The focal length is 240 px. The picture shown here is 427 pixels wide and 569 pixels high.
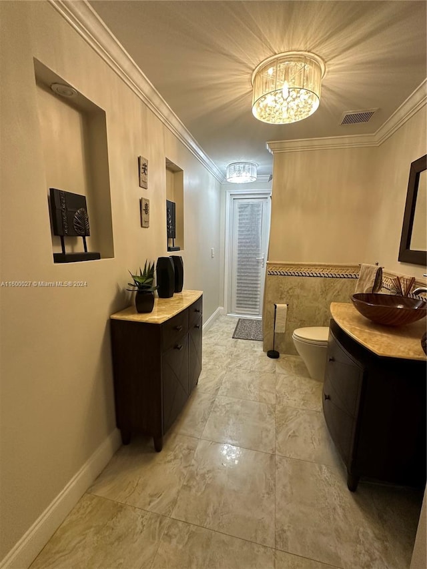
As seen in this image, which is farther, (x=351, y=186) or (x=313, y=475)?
(x=351, y=186)

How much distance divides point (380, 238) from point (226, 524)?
2436mm

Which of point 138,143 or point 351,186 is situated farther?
point 351,186

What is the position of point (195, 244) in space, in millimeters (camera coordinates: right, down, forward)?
(-222, -484, 2896)

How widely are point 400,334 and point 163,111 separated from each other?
219cm

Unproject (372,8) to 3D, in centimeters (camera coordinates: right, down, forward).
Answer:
(70, -122, 106)

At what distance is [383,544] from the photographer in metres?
1.07

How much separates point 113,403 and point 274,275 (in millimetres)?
2042

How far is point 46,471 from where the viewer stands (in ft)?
3.49

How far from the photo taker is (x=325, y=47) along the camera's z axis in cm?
126

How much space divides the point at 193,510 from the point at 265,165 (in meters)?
3.54

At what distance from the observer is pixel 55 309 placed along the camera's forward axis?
1070mm

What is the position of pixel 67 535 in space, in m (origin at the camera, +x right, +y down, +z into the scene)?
(-0.67, 1.14, 1.09)

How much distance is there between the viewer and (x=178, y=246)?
8.32 feet

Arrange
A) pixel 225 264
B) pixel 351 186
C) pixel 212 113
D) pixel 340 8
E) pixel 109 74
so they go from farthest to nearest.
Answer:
pixel 225 264
pixel 351 186
pixel 212 113
pixel 109 74
pixel 340 8

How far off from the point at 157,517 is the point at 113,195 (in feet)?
5.60

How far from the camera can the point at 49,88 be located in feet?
3.71

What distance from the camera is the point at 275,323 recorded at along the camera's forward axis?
2756mm

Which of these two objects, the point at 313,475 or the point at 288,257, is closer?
the point at 313,475

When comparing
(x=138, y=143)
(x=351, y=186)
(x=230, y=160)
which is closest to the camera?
(x=138, y=143)

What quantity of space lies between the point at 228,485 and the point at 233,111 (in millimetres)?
2565

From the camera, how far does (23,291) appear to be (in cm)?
92

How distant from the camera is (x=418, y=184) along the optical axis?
1.69 metres
